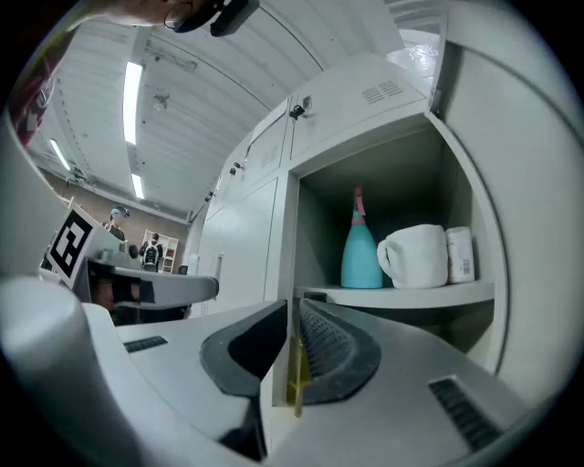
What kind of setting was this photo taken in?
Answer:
It is an indoor room with pale metal lockers and bright strip lights on the ceiling.
Report the point-to-point distance between the shelf at (401, 295) and the white mug at (419, 255). Report lengths in inches. Use a full sentence.
Answer:
The shelf at (401, 295) and the white mug at (419, 255) sit about 2.5 in from each other.
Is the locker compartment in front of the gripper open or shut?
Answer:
Open
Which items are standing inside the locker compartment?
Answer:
There is a teal spray bottle, a white mug and a small white container.
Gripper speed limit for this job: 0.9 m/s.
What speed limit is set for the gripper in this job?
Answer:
The gripper speed limit is 0.9 m/s.
Which is the closer of the two, the surface at (185, 262) or the surface at (363, 176)? Use a full sentence.
Answer:
Looking at the surface at (185, 262) and the surface at (363, 176), what sits nearer the lens is the surface at (363, 176).
I'm trying to tell which is farther from the camera, the shelf at (401, 295) or the teal spray bottle at (362, 252). Use a full sentence.
Answer:
Out of the shelf at (401, 295) and the teal spray bottle at (362, 252), the one further from the camera is the teal spray bottle.
